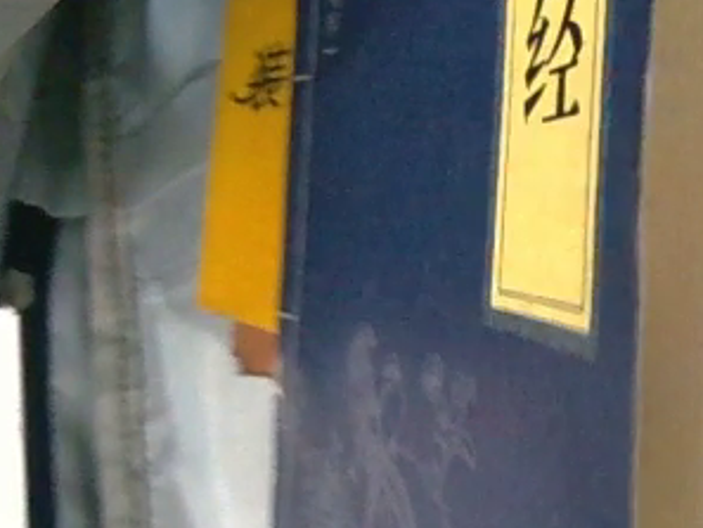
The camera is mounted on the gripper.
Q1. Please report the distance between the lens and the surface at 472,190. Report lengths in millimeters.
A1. Approx. 117 mm.

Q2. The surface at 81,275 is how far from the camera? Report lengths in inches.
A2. Approx. 12.1 in.

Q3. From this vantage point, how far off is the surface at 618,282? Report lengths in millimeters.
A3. Approx. 87 mm.

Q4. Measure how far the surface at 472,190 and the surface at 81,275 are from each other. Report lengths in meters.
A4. Approx. 0.216 m.

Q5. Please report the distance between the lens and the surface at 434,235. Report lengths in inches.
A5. Approx. 5.0 in.

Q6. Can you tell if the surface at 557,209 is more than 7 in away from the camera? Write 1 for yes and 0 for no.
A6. 0

